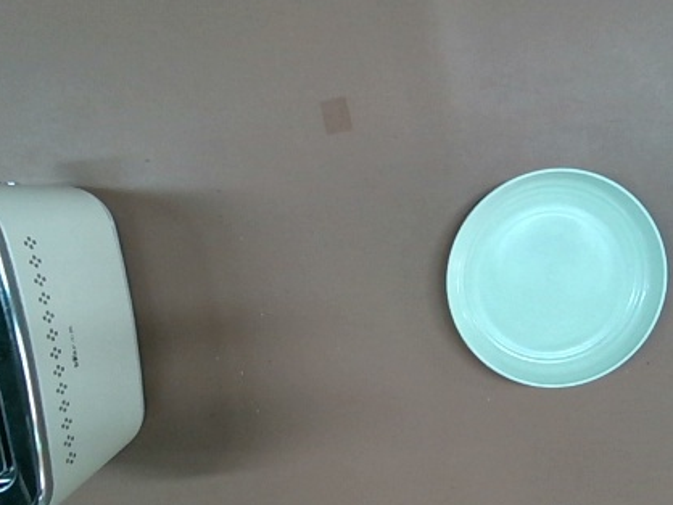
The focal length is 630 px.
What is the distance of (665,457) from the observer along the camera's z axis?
22.32 inches

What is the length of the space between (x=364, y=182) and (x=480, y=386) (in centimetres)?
22.2

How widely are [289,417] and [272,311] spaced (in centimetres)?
10.5

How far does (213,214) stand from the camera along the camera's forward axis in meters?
0.59

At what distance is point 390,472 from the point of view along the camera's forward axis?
1.962 ft

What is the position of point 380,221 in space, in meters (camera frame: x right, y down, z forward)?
(0.042, -0.028, 0.577)

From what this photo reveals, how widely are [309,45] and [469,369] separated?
1.081 feet

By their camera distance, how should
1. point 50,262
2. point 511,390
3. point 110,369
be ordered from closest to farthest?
point 50,262 < point 110,369 < point 511,390

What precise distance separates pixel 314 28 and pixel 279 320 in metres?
0.27

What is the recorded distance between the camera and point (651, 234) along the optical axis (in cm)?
53.3

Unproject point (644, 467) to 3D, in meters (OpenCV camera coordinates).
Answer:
(0.302, 0.211, 0.570)

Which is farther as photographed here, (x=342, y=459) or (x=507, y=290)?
(x=342, y=459)

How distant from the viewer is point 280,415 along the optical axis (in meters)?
0.60

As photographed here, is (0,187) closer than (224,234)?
Yes

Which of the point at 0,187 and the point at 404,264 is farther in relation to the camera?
the point at 404,264

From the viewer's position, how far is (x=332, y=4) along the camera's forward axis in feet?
1.85

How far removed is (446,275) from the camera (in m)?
0.57

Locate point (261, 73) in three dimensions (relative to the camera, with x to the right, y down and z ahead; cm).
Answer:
(-6.5, -15.9, 57.6)

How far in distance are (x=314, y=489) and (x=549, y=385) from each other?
251 millimetres

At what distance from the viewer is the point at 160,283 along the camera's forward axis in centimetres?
60.4

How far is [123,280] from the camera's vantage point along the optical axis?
58.0cm

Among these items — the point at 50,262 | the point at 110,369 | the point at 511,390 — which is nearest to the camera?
the point at 50,262

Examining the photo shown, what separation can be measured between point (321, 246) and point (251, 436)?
0.650ft
